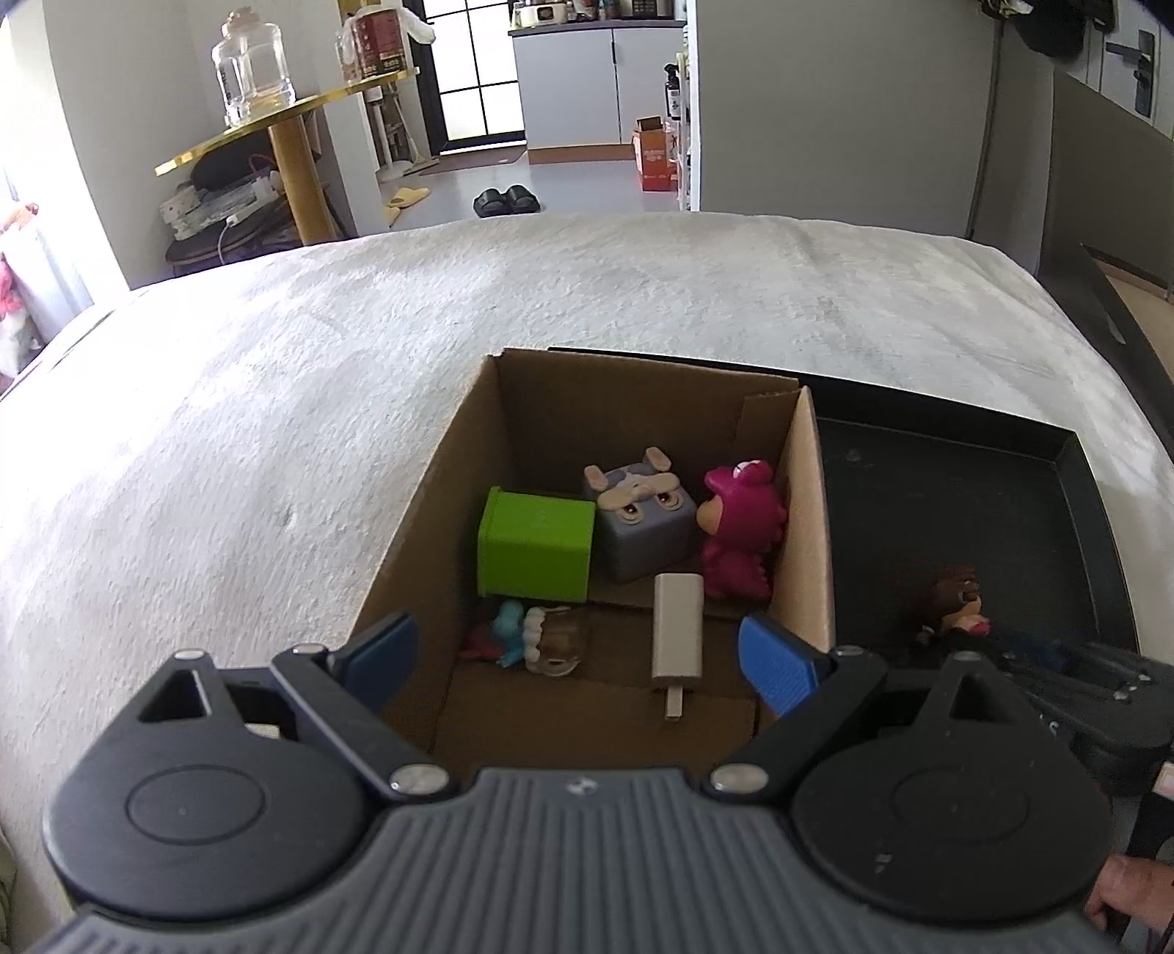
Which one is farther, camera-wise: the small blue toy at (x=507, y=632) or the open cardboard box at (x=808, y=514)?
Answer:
The small blue toy
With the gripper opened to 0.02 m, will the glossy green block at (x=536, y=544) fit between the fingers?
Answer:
No
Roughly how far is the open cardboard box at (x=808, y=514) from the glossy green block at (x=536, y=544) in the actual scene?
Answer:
11.2 cm
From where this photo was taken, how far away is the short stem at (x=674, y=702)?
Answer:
21.2 cm
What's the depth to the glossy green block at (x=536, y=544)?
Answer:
23.1 cm
